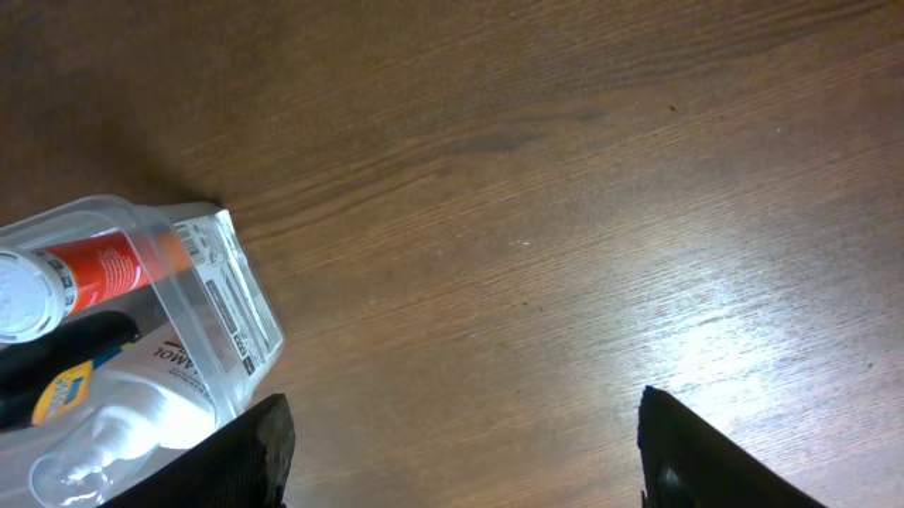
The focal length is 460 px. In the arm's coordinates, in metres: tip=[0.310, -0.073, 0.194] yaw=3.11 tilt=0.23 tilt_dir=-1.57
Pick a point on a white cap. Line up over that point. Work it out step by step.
White cap: pixel (33, 295)
Where the gripper would land: (452, 245)
Gap right in the image ≈ -0.145 m
Gap up in the image ≈ 0.006 m, ignoring height (the point only appears below the landing spot because of the viewpoint)
Image right, in the arm's axes = (cos(yaw), sin(yaw)) = (cos(3.11), sin(3.11)) = (-1.000, 0.032)
Image up, in the arm's axes = (-sin(yaw), cos(yaw)) = (-0.032, -1.000)
Move = gap right × image right + gap up × image up = -0.145 × (-1.000, 0.032) + 0.006 × (-0.032, -1.000) = (0.145, -0.011) m
Goal = tip + move = (0.310, -0.073) + (0.145, -0.011) = (0.455, -0.084) m
Length of the move = √(0.145² + (-0.011)²) = 0.145 m
Lined up before the move (within 0.02 m)? 0.145 ≥ 0.02, so no
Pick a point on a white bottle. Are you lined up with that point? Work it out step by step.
White bottle: pixel (156, 414)
Where the gripper would land: (452, 245)
Gap right in the image ≈ -0.133 m
Gap up in the image ≈ -0.060 m
Image right, in the arm's axes = (cos(yaw), sin(yaw)) = (cos(3.11), sin(3.11)) = (-1.000, 0.032)
Image up, in the arm's axes = (-sin(yaw), cos(yaw)) = (-0.032, -1.000)
Move = gap right × image right + gap up × image up = -0.133 × (-1.000, 0.032) + (-0.060) × (-0.032, -1.000) = (0.135, 0.056) m
Goal = tip + move = (0.310, -0.073) + (0.135, 0.056) = (0.445, -0.017) m
Length of the move = √(0.135² + 0.056²) = 0.146 m
Lined up (within 0.02 m)? 0.146 ≥ 0.02, so no
